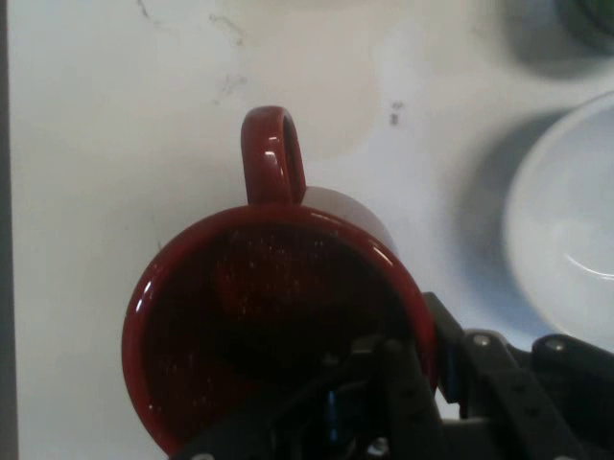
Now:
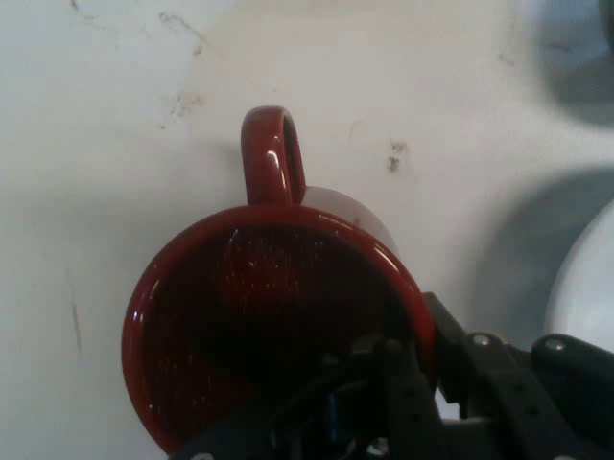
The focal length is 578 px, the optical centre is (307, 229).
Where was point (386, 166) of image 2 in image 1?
[388, 121]
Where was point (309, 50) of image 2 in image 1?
[324, 35]
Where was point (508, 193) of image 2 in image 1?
[485, 136]
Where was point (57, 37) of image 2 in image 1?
[133, 39]
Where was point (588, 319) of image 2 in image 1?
[551, 231]
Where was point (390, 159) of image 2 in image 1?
[391, 115]
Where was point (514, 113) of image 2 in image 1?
[486, 73]
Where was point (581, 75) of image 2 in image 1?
[538, 39]
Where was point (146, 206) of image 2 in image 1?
[207, 164]
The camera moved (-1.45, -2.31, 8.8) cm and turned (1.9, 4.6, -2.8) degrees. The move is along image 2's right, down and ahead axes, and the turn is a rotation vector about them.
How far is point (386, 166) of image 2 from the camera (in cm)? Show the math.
Same point in image 1: (388, 121)
Lens distortion: small
With the camera's turn undone = (388, 121) rotated by (-1.9, -4.6, 2.8) degrees = (345, 144)
Disparity in x = 345 - 386 = -41 px
Pixels from centre = 345 - 307 = 38 px
Depth = (focal length * move right - pixels from centre * move ahead) / disparity = (578 * (-1.45) - 38 * 8.8) / (-41) = (-838.1 - 334.4) / (-41) = -1172.5 / (-41) = 28.6 cm
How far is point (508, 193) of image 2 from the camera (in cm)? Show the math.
Same point in image 1: (485, 136)
Lens distortion: small
With the camera's turn undone = (485, 136) rotated by (-1.9, -4.6, 2.8) degrees = (438, 165)
Disparity in x = 438 - 508 = -70 px
Pixels from centre = 438 - 307 = 131 px
Depth = (focal length * move right - pixels from centre * move ahead) / disparity = (578 * (-1.45) - 131 * 8.8) / (-70) = (-838.1 - 1152.8) / (-70) = -1990.9 / (-70) = 28.4 cm
